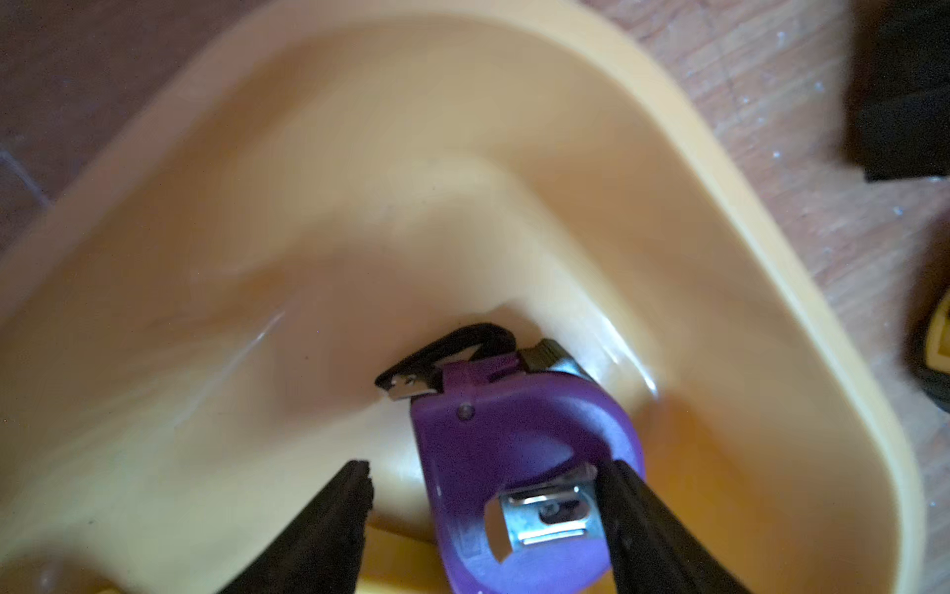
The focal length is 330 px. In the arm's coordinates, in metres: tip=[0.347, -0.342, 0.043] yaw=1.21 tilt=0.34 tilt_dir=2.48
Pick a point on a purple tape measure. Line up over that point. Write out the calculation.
Purple tape measure: at (513, 437)
Where the gripper would land: (478, 477)
Error right in the image ≈ 0.010 m
Error up in the image ≈ 0.014 m
Image right, in the arm's axes = (cos(yaw), sin(yaw)) = (cos(1.21), sin(1.21)) = (0.353, 0.936)
Image up, in the arm's axes = (-sin(yaw), cos(yaw)) = (-0.936, 0.353)
Move = error right * image right + error up * image up = 0.010 * (0.353, 0.936) + 0.014 * (-0.936, 0.353) = (-0.010, 0.014) m
Target = tip + move = (0.347, -0.342) + (-0.010, 0.014) = (0.337, -0.328) m
Distance to move = sqrt((-0.010)^2 + 0.014^2) = 0.017 m
Lined up before the move (within 0.02 m)? 0.017 < 0.02, so yes
